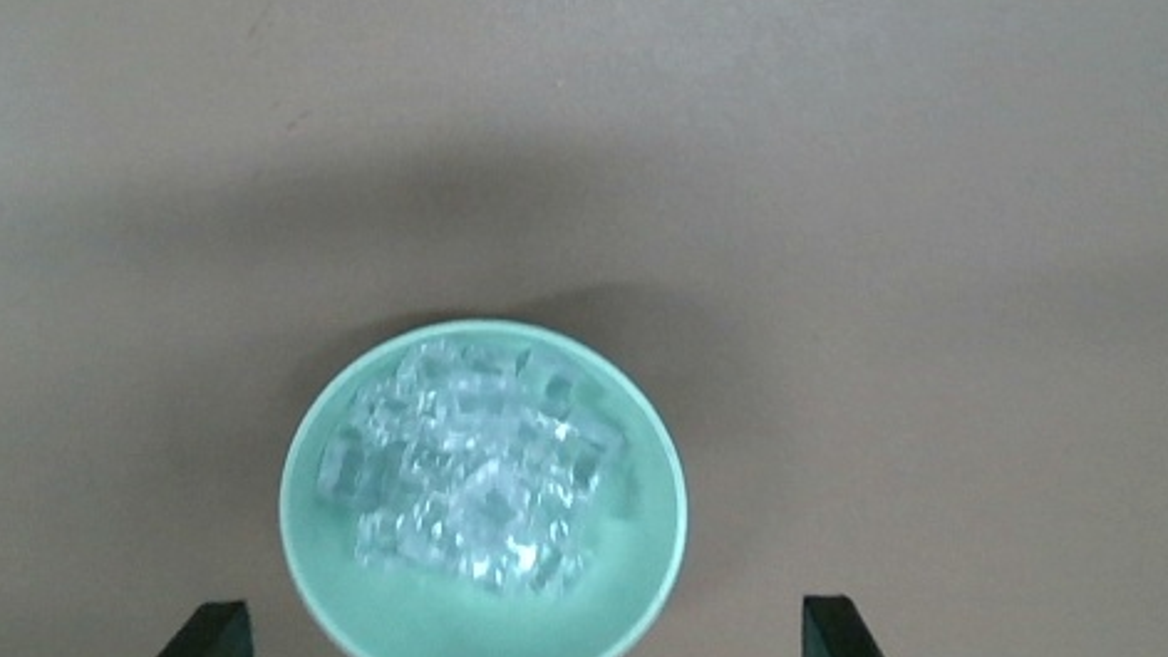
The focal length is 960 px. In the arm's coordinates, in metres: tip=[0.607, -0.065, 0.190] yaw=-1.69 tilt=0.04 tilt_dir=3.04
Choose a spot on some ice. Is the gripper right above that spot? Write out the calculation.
Ice: at (474, 477)
Where the gripper would land: (554, 363)
Gap right in the image ≈ -0.029 m
Gap up in the image ≈ -0.042 m
Image right, in the arm's axes = (cos(yaw), sin(yaw)) = (cos(-1.69), sin(-1.69)) = (-0.119, -0.993)
Image up, in the arm's axes = (-sin(yaw), cos(yaw)) = (0.993, -0.119)
Move = gap right × image right + gap up × image up = -0.029 × (-0.119, -0.993) + (-0.042) × (0.993, -0.119) = (-0.038, 0.034) m
Target = tip + move = (0.607, -0.065) + (-0.038, 0.034) = (0.569, -0.031) m
Length of the move = √((-0.038)² + 0.034²) = 0.051 m
Lined up (within 0.02 m)? 0.051 ≥ 0.02, so no
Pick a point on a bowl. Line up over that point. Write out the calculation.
Bowl: at (326, 539)
Where the gripper would land: (554, 363)
Gap right in the image ≈ -0.081 m
Gap up in the image ≈ -0.062 m
Image right, in the arm's axes = (cos(yaw), sin(yaw)) = (cos(-1.69), sin(-1.69)) = (-0.119, -0.993)
Image up, in the arm's axes = (-sin(yaw), cos(yaw)) = (0.993, -0.119)
Move = gap right × image right + gap up × image up = -0.081 × (-0.119, -0.993) + (-0.062) × (0.993, -0.119) = (-0.052, 0.088) m
Target = tip + move = (0.607, -0.065) + (-0.052, 0.088) = (0.555, 0.023) m
Length of the move = √((-0.052)² + 0.088²) = 0.102 m
Lined up before moving (within 0.02 m)? 0.102 ≥ 0.02, so no
